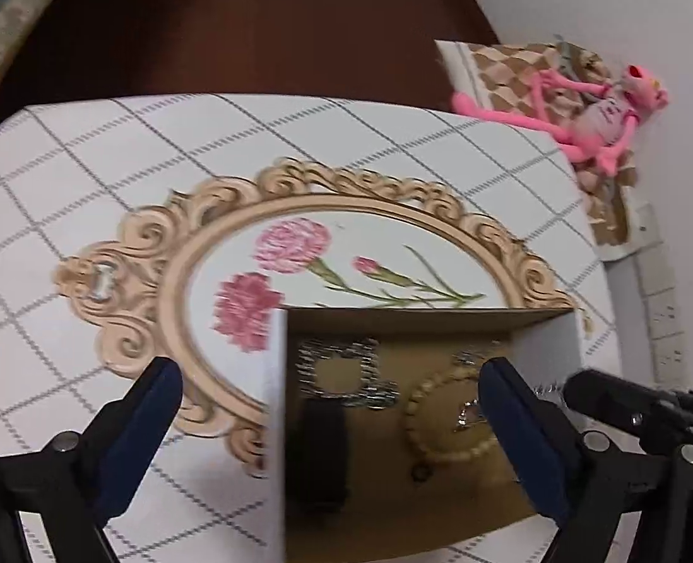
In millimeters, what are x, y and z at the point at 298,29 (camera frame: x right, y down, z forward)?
(-128, -697, 906)

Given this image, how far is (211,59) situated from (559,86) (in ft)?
2.697

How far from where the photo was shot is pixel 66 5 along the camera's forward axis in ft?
2.461

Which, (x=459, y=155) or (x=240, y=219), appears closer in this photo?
(x=240, y=219)

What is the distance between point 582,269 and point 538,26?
903mm

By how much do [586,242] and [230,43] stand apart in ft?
3.092

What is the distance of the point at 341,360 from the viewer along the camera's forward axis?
23.7 cm

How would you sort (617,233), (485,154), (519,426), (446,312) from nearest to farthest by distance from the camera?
(519,426)
(446,312)
(485,154)
(617,233)

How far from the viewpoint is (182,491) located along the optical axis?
194mm

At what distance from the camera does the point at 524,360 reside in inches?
9.94

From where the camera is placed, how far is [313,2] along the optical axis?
95.8 centimetres

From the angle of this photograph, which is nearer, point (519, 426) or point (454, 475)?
point (519, 426)

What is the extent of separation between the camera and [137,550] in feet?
0.569

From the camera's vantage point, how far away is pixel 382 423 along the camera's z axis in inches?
9.18

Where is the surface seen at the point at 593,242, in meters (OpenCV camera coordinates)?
(0.245, -0.034, 0.326)

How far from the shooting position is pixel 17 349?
186 mm

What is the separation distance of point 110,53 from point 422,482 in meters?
1.112
